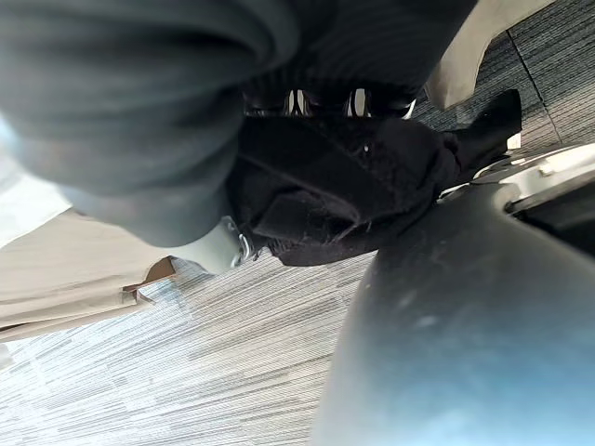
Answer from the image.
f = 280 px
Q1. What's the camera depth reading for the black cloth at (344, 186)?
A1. 0.105 metres

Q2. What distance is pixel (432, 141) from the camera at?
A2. 0.133 metres

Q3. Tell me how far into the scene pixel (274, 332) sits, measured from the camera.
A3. 0.828 metres

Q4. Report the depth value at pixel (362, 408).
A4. 0.064 metres

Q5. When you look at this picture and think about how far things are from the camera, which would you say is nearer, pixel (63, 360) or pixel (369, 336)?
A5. Pixel (369, 336)

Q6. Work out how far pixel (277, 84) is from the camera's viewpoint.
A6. 0.086 metres

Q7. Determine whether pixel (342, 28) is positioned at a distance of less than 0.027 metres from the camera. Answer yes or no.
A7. No

